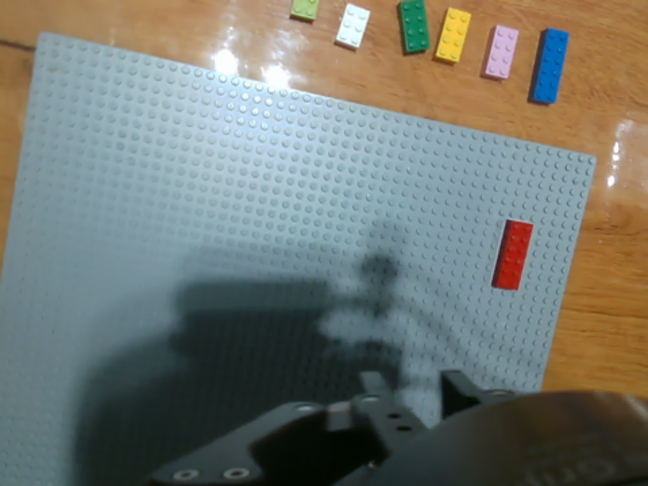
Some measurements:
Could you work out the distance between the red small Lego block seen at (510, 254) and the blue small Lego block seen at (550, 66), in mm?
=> 130 millimeters
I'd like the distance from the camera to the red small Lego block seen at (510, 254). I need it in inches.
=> 17.0 inches
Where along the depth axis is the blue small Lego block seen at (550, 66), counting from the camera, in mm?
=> 420 millimeters
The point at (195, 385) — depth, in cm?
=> 41.5 centimeters
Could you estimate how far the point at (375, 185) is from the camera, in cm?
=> 42.0 centimeters
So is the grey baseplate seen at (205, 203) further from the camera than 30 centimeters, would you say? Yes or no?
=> yes
